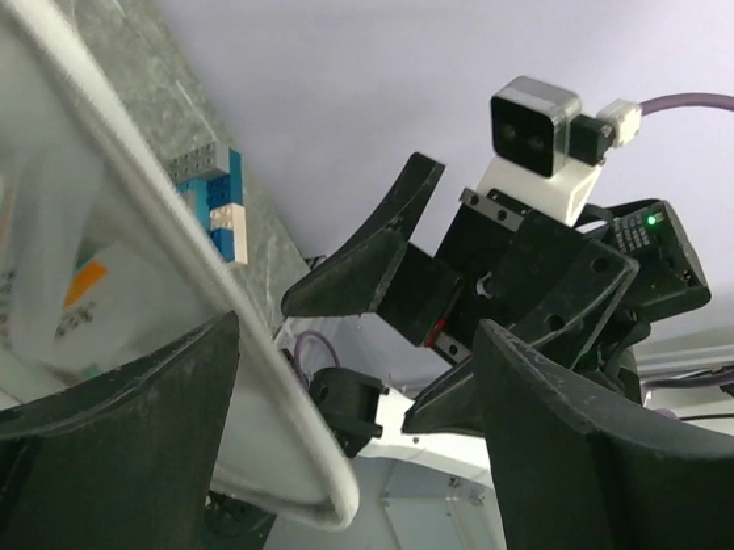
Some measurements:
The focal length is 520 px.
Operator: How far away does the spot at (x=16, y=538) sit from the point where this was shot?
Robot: 6.2 centimetres
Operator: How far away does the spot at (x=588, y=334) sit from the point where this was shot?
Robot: 23.3 centimetres
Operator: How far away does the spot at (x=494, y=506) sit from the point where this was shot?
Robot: 72.8 centimetres
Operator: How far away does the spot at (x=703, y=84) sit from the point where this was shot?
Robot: 54.6 centimetres
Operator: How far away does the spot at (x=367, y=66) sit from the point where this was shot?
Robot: 61.3 centimetres
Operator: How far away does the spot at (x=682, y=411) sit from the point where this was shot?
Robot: 66.6 centimetres
